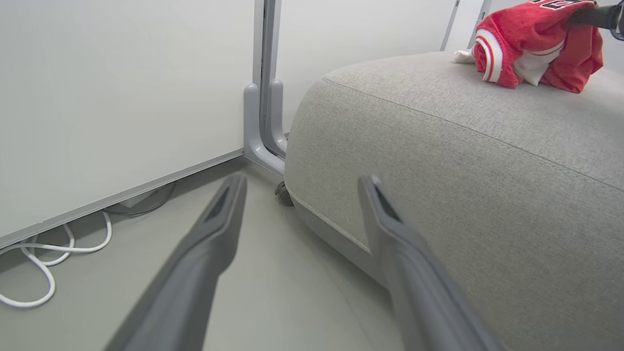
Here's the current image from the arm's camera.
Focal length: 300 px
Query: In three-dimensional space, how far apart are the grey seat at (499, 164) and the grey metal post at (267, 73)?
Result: 54.2 cm.
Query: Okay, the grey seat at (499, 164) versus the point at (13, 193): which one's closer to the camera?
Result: The grey seat at (499, 164).
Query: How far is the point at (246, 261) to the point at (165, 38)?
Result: 41.4 cm.
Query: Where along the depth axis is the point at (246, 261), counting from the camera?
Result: 54.4 cm.
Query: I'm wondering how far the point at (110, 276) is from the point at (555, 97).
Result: 70.9 cm.
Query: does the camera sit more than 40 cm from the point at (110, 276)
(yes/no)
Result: Yes.
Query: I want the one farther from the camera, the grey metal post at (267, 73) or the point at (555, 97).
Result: The grey metal post at (267, 73).
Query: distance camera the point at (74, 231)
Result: 54.8 cm.
